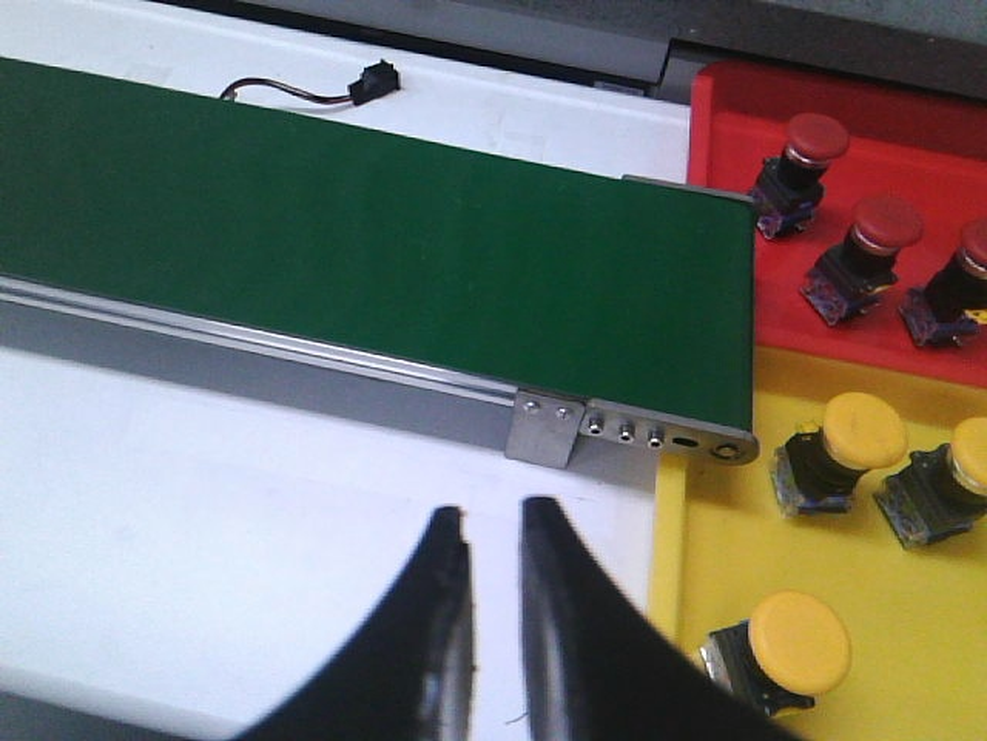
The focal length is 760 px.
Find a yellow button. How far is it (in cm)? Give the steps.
Position in the image: (799, 641)
Edges: (768, 674), (832, 610)
Span in the image = √((832 - 768)² + (674 - 610)²) = 91 px
Physical span ≈ 3.6 cm
Depth = focal length × physical span / span in the image = 760 × 3.6 / 91 = 30.1 cm
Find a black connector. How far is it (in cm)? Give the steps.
Position in the image: (378, 81)
Edges: (349, 94), (396, 71)
Span in the image = √((396 - 349)² + (94 - 71)²) = 52 px
Physical span ≈ 3.9 cm
Depth = focal length × physical span / span in the image = 760 × 3.9 / 52 = 57.0 cm
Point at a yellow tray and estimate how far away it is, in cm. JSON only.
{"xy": [910, 605], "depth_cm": 37.6}
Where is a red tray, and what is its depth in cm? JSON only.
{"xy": [916, 142], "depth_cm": 56.4}
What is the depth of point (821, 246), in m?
0.506
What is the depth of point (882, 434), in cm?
34.2
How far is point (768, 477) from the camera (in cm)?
41.0
